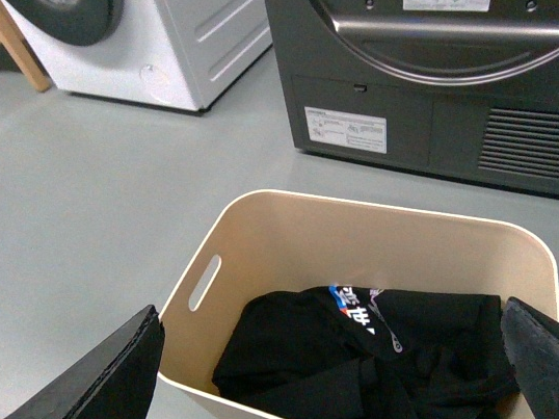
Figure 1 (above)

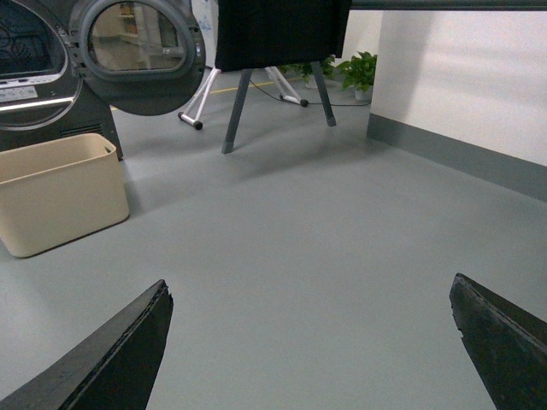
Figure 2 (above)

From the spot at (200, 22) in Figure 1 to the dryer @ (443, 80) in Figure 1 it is 70 cm.
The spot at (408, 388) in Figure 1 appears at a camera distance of 48 cm.
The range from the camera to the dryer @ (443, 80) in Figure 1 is 67 cm.
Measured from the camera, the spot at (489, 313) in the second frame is 8 cm away.
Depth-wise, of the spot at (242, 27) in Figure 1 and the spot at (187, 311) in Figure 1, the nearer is the spot at (187, 311) in Figure 1.
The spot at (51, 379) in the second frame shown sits 6 cm from the camera.
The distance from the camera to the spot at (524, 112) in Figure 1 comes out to 65 cm.
